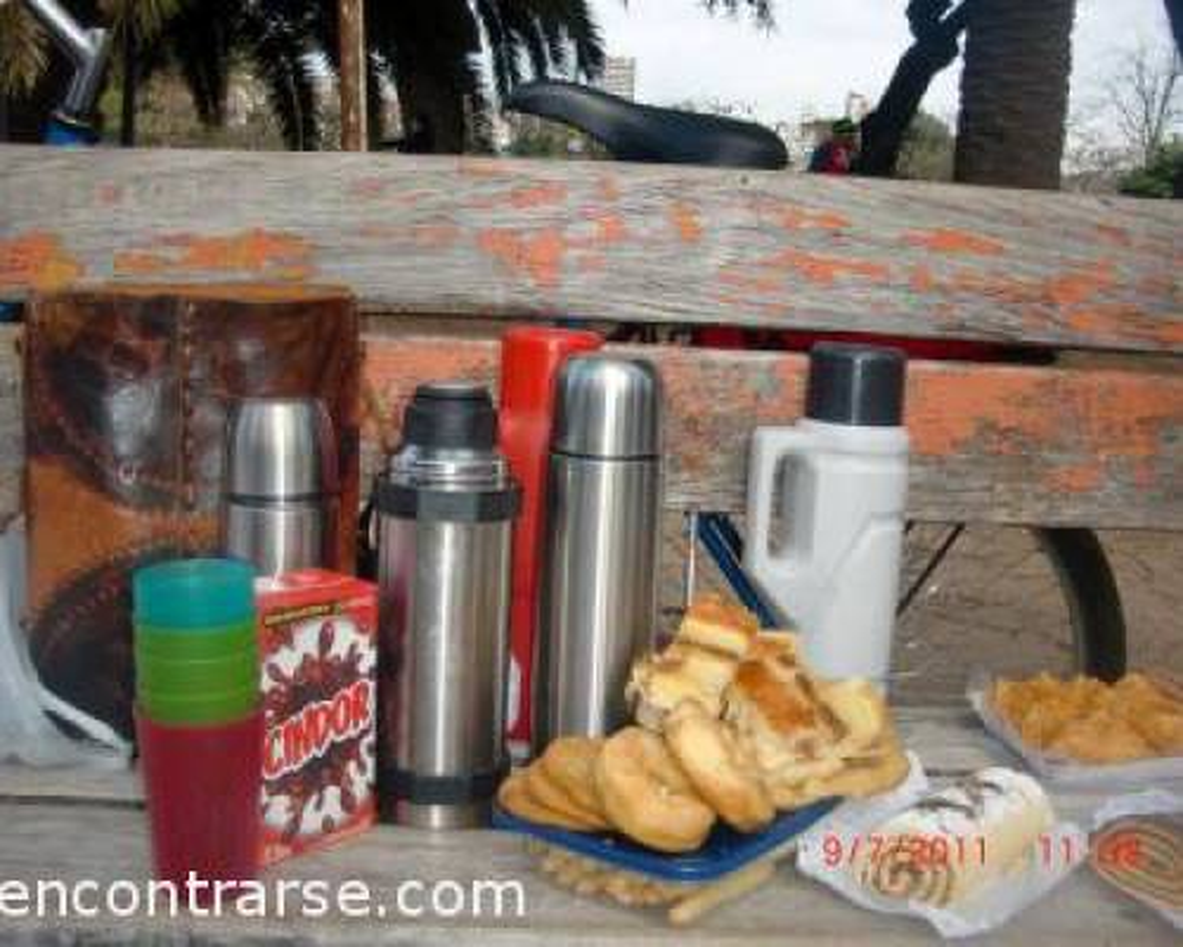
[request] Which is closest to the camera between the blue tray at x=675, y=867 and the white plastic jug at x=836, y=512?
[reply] blue tray
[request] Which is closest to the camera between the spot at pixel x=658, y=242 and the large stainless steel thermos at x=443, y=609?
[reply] large stainless steel thermos at x=443, y=609
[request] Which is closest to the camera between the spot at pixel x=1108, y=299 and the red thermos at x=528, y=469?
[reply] red thermos at x=528, y=469
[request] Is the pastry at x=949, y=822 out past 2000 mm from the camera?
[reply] No
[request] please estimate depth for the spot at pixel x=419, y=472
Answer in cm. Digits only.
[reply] 138.0
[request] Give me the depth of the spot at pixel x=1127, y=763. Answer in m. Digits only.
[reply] 1.541
